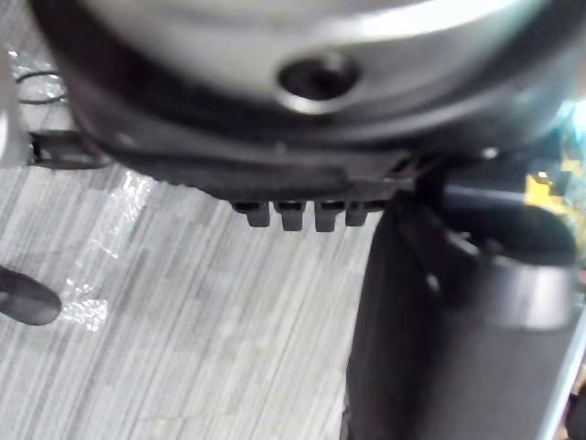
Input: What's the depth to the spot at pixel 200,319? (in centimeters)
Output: 66.9 cm
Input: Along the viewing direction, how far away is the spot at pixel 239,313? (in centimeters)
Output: 71.6 cm
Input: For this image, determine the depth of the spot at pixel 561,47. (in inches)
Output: 1.4 in
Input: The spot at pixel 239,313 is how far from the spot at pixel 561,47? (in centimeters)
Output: 74.6 cm
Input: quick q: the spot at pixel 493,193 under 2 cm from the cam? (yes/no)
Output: no
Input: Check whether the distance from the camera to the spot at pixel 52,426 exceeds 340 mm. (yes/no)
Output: yes
